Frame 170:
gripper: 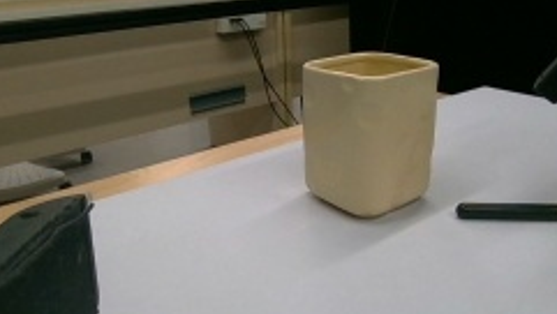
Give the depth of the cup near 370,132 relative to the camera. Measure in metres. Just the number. 0.35
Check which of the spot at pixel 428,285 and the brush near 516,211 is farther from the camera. brush near 516,211
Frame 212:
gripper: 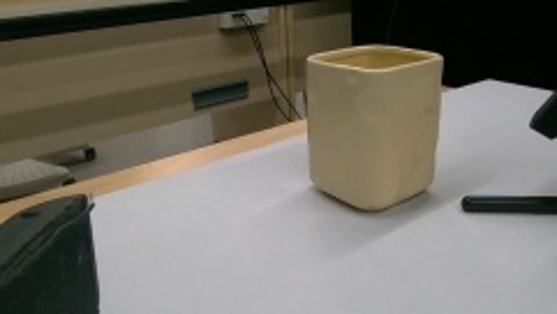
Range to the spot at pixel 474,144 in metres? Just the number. 0.50
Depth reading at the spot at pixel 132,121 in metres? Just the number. 1.54
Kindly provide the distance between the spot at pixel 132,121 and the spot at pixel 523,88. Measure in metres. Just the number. 1.16
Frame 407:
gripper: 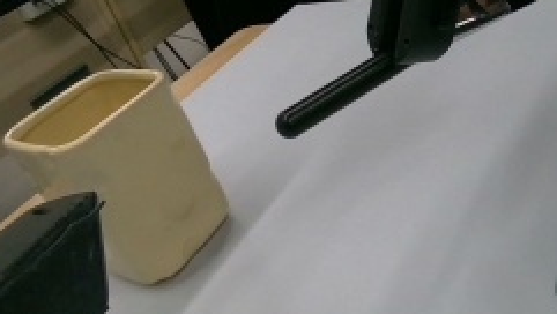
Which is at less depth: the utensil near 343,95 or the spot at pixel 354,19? utensil near 343,95
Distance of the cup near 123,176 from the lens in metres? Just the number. 0.27
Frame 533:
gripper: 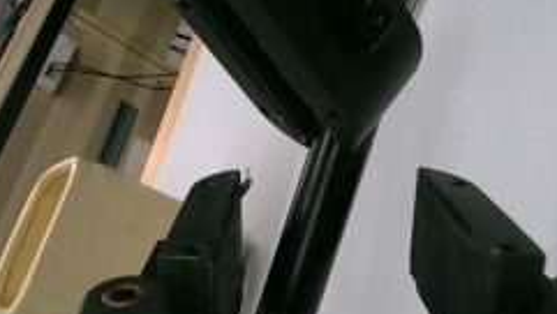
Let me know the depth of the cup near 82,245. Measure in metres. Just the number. 0.22
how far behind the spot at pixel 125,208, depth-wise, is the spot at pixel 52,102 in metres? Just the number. 1.18
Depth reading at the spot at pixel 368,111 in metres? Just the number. 0.09
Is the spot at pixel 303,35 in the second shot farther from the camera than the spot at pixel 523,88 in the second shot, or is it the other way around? spot at pixel 303,35 in the second shot
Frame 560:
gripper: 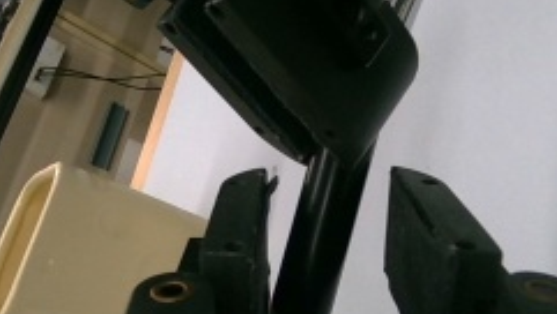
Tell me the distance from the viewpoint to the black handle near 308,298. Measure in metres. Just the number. 0.09
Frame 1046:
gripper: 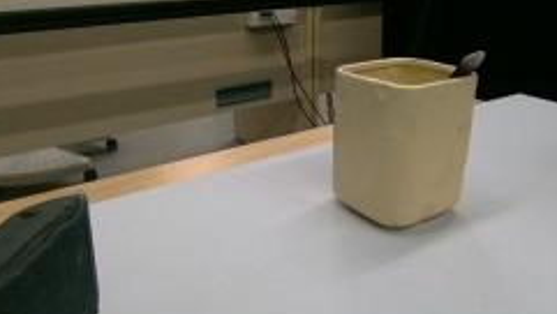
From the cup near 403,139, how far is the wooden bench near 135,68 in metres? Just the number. 1.26
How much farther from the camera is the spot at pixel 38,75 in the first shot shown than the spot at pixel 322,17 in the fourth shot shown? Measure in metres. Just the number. 1.27
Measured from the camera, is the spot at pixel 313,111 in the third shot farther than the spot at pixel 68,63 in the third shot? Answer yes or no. No.
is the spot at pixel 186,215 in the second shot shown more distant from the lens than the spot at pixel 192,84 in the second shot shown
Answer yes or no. No.
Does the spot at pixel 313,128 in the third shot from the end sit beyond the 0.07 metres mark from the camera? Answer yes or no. Yes.
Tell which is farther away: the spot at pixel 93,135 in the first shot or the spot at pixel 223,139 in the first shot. spot at pixel 223,139 in the first shot
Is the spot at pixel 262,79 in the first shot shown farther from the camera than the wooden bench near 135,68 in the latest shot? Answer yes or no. Yes.
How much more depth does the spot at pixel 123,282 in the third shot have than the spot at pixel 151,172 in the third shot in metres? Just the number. 0.04
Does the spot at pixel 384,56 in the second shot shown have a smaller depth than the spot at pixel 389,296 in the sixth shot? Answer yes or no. No.
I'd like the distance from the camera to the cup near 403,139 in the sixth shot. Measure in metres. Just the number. 0.34
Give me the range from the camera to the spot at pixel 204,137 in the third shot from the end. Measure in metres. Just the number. 0.42
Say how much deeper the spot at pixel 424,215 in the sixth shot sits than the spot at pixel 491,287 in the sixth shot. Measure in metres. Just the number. 0.07
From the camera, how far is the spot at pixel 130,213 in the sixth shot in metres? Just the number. 0.40
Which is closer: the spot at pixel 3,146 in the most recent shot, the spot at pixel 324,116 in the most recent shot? spot at pixel 3,146 in the most recent shot
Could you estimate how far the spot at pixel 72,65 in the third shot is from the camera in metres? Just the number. 1.52
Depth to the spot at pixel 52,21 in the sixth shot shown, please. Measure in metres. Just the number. 1.03
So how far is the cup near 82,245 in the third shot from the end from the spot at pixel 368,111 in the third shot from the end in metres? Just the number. 0.18
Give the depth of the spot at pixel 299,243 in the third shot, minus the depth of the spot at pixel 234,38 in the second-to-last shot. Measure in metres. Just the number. 0.22
